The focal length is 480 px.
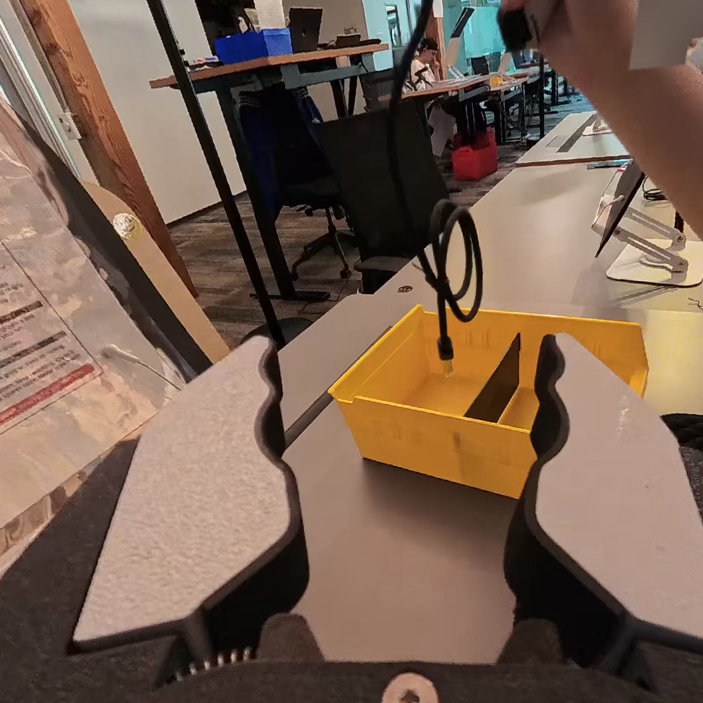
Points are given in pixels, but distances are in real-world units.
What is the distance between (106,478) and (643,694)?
8.2cm

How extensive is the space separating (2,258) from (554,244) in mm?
1038

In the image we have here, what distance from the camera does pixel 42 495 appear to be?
1.227 ft

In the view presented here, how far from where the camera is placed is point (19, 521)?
0.36 meters

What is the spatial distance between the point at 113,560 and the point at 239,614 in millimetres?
19

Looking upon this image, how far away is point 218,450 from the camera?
0.293 feet

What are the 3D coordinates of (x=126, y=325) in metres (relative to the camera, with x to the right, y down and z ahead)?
(-0.186, -0.020, 0.446)

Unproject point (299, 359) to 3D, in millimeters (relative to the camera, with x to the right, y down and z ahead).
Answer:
(-74, 17, 809)

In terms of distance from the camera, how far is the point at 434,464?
0.48m

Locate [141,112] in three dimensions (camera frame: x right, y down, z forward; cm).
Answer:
(-194.7, -228.3, 507.6)

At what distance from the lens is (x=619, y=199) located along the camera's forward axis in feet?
2.57

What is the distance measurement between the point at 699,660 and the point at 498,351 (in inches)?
22.39

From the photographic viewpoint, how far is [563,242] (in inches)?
43.12

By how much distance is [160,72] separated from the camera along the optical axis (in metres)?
5.19

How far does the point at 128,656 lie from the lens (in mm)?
60

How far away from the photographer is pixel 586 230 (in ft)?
3.72
